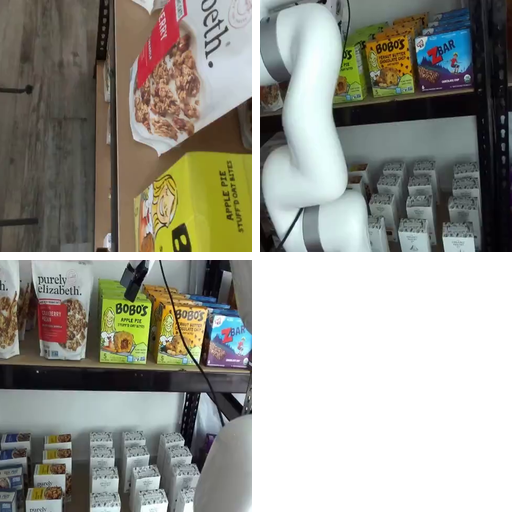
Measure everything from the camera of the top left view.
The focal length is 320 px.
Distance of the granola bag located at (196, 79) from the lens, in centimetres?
Along the camera's viewing axis, the granola bag located at (196, 79) is 23.9 centimetres out.
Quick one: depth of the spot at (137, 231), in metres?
The z-distance from the camera to the spot at (137, 231) is 0.296 metres.
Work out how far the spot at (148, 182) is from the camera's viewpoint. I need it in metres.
The spot at (148, 182) sits 0.336 metres from the camera.
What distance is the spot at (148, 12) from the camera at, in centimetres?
The spot at (148, 12) appears at a camera distance of 43.1 centimetres.
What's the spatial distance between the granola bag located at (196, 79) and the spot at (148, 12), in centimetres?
Measured in 3D, the distance from the granola bag located at (196, 79) to the spot at (148, 12) is 22.6 centimetres.
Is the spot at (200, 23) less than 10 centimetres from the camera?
no
